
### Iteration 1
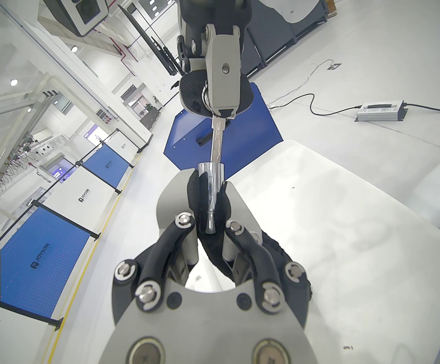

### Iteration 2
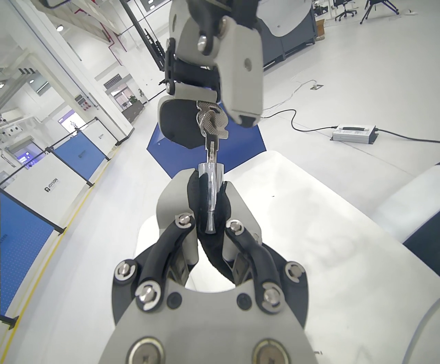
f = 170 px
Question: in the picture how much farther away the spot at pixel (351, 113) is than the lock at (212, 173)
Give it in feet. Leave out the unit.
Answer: 4.3

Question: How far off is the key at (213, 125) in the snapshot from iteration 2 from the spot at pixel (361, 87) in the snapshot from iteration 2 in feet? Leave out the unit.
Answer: 7.9

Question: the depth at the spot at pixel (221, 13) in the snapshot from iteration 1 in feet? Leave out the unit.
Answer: 0.3

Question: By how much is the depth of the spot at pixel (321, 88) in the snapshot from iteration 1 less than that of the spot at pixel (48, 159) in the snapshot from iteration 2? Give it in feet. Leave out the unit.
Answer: 4.6

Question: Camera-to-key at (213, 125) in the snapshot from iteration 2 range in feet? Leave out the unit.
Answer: 0.4

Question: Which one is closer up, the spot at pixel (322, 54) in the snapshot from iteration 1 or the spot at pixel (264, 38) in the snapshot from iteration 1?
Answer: spot at pixel (322, 54) in the snapshot from iteration 1

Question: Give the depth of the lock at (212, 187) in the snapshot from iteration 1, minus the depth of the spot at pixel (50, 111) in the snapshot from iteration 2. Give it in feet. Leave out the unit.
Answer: -15.2

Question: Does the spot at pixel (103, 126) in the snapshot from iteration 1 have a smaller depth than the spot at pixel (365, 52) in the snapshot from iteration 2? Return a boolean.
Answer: False

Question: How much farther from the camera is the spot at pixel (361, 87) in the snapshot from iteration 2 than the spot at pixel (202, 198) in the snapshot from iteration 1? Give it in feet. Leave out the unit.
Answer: 5.0

